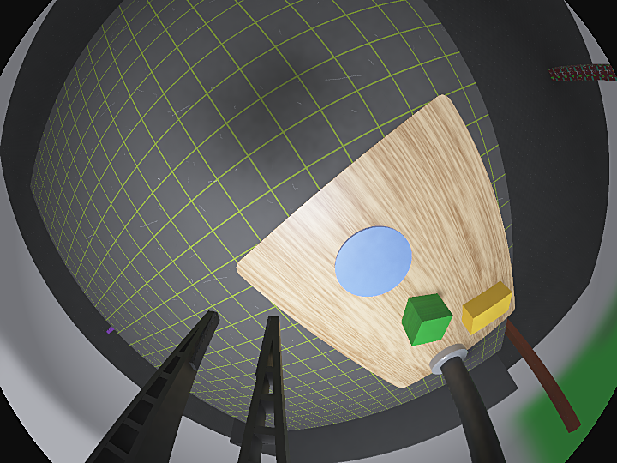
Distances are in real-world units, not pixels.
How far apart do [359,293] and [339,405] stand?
0.398m

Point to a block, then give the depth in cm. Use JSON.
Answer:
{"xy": [486, 307], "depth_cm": 25.1}

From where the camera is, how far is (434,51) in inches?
6.06

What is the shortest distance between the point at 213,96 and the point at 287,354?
0.385 metres

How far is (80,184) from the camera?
20.8 centimetres

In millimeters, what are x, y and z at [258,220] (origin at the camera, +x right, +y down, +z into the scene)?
(-56, -12, 234)

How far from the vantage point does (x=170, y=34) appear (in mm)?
142

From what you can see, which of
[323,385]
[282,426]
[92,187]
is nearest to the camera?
[282,426]

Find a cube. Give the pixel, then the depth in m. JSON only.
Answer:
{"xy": [426, 319], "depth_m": 0.229}

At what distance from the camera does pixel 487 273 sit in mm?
263

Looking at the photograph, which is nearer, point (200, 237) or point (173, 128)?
point (173, 128)

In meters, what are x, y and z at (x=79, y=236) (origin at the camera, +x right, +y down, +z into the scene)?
(-0.443, 0.009, 0.244)

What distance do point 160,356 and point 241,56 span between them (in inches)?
22.87

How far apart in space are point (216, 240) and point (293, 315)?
0.145 m

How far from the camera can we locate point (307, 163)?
8.29 inches

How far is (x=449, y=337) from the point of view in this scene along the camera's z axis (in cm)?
31.8

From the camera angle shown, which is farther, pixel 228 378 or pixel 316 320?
pixel 228 378

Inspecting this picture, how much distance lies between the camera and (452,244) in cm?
24.3

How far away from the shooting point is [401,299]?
0.275m

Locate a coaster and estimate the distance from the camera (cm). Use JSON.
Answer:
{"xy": [373, 261], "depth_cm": 24.6}
